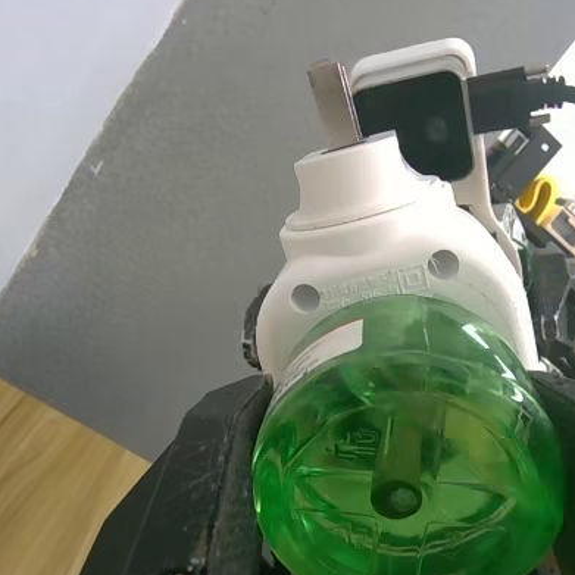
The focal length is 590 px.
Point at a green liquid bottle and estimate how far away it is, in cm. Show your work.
Pixel: (408, 480)
Opposite edges: (255, 455), (559, 455)
Size in pixels = 559 − 255 = 304 px
Actual size ≈ 4.2 cm
Distance from the camera = focal length × actual size / size in pixels = 590 × 4.2 / 304 = 8.2 cm
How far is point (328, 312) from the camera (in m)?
0.110
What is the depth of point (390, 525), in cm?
8.2
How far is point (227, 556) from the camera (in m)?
0.066
